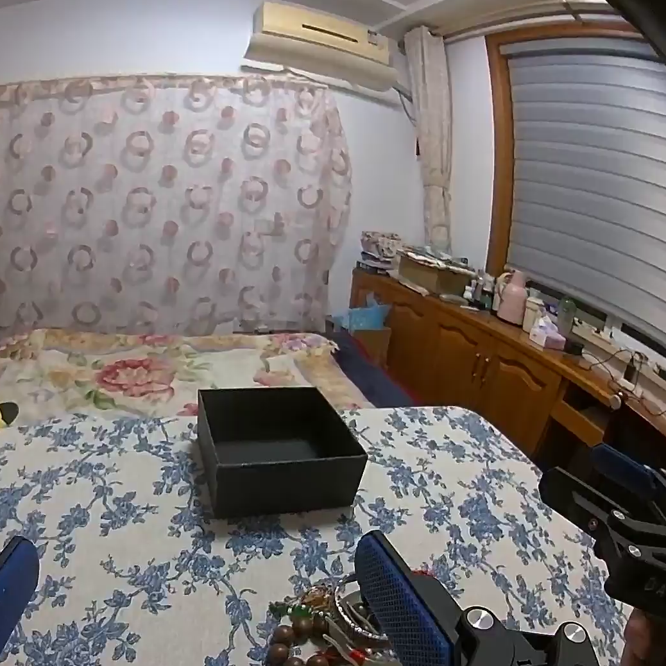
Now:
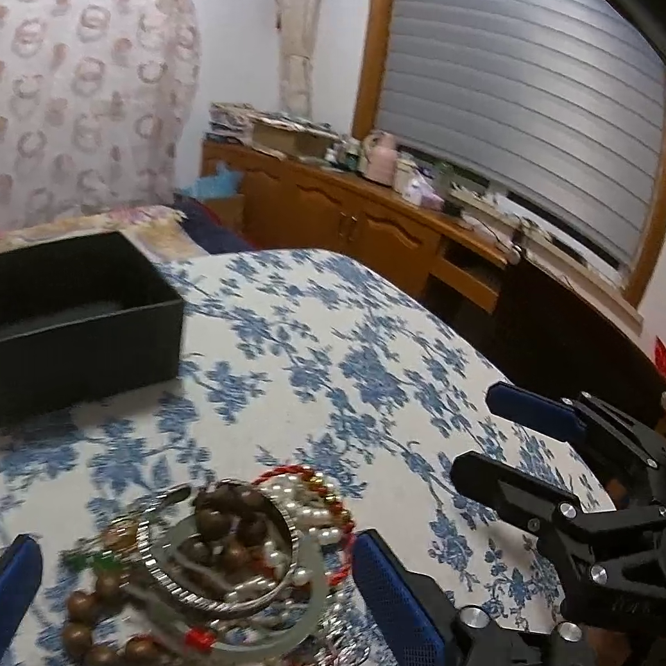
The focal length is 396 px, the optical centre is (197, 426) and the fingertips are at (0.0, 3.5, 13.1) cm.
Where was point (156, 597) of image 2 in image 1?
[340, 628]
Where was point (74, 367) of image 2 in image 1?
[291, 489]
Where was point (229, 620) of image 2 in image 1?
[375, 648]
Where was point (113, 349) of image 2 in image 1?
[319, 482]
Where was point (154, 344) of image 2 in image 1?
[343, 483]
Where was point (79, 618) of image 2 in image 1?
[284, 641]
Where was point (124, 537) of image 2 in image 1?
[315, 598]
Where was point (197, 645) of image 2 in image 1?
[357, 658]
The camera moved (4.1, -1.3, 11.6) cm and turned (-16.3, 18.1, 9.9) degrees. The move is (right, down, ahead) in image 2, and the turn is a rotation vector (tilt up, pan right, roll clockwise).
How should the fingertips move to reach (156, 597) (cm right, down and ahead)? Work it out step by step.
In image 1: (340, 628)
Lens distortion: too large to triangulate
Estimated depth ≈ 12.9 cm
Right of the camera ≈ -1.4 cm
Down from the camera ≈ 6.0 cm
From the fingertips = (right, down, depth) - fingertips = (-1.4, 6.0, 12.9) - (0.0, 3.5, 13.1) = (-1.4, 2.5, -0.2) cm
Would the fingertips close on that exact spot? no
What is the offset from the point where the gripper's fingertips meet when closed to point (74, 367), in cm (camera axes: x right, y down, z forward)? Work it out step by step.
In image 1: (291, 489)
Lens distortion: too large to triangulate
Estimated depth ≈ 20.5 cm
Right of the camera ≈ -6.6 cm
Down from the camera ≈ -3.2 cm
From the fingertips = (right, down, depth) - fingertips = (-6.6, -3.2, 20.5) - (0.0, 3.5, 13.1) = (-6.6, -6.7, 7.4) cm
Would the fingertips close on that exact spot? no
